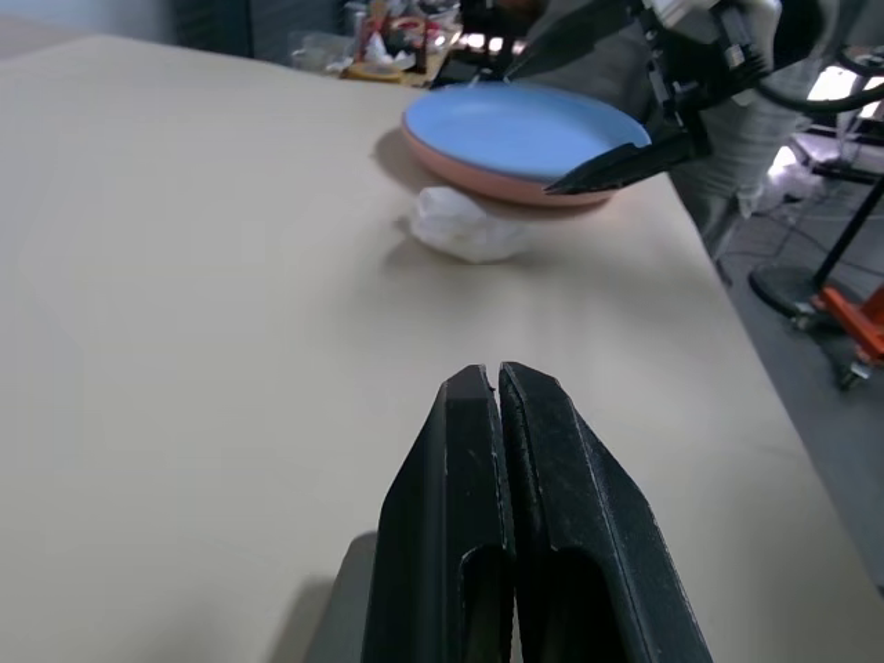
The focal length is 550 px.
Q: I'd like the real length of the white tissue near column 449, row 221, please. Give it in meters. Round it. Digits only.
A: 0.07
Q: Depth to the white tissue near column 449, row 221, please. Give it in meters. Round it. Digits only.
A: 0.31
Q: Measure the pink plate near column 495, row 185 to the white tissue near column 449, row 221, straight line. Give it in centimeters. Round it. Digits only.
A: 6
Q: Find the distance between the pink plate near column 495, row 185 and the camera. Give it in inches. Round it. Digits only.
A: 14
